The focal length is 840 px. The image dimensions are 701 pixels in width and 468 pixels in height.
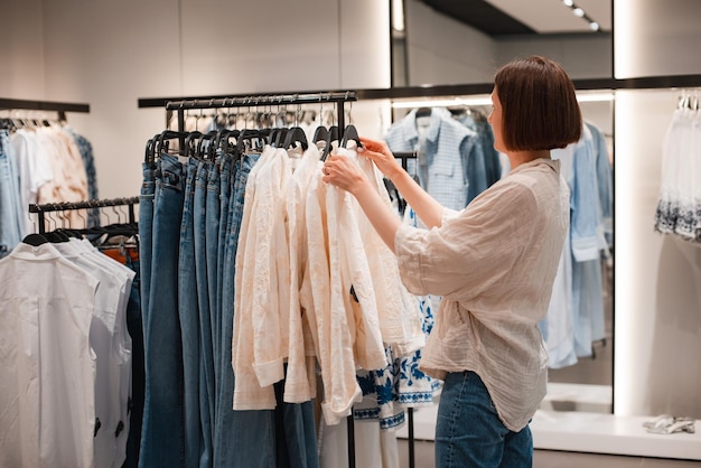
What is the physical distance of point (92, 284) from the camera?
3.09 meters

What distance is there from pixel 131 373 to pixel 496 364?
1725mm

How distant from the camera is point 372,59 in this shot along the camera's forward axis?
5.23 m

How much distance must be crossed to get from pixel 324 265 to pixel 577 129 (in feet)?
2.69

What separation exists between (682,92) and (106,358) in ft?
11.0

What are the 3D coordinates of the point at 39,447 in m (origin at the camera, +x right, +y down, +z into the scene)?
(-1.17, 0.80, 3.17)

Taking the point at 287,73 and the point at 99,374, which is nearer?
the point at 99,374

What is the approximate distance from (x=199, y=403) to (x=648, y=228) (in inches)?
120

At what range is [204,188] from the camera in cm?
270

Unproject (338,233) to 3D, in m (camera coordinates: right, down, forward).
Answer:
(-0.03, 0.00, 2.45)

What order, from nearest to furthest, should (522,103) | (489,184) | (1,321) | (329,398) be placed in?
(522,103) < (329,398) < (1,321) < (489,184)

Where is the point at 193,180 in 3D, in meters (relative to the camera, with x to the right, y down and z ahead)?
(-0.51, -0.17, 2.73)

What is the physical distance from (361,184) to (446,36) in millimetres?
2990

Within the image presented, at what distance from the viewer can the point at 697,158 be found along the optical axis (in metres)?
4.37

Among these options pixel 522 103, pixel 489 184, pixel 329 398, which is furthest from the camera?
pixel 489 184

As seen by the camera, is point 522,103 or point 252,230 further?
point 252,230

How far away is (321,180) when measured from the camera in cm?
249

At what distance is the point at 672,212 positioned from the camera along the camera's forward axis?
14.4ft

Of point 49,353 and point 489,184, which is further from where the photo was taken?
point 489,184

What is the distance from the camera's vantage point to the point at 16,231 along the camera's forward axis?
4.75 m

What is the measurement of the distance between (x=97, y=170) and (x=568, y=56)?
3211 millimetres

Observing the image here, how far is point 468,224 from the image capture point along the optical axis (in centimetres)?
203

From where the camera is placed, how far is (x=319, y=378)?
2930 mm
